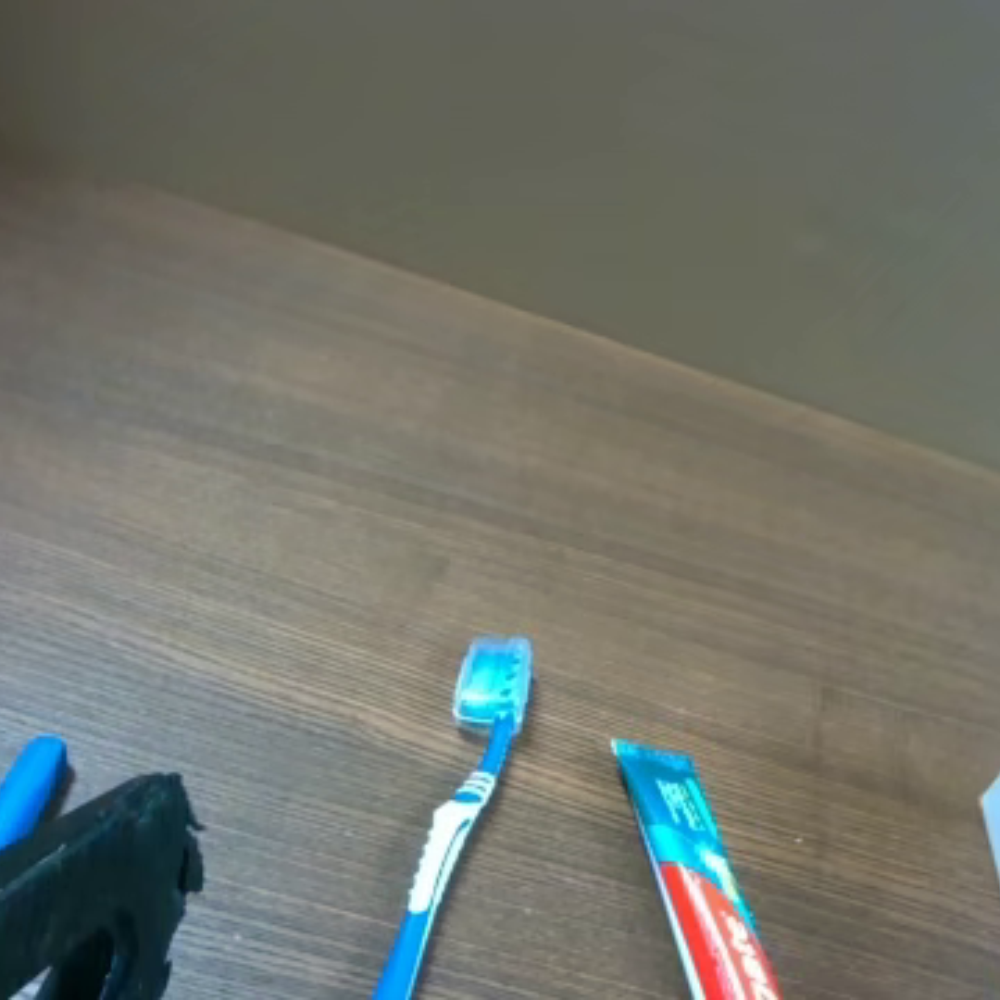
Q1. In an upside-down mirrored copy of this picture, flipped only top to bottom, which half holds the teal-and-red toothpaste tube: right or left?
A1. Right

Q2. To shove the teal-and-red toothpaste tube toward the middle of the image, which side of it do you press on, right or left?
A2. Right

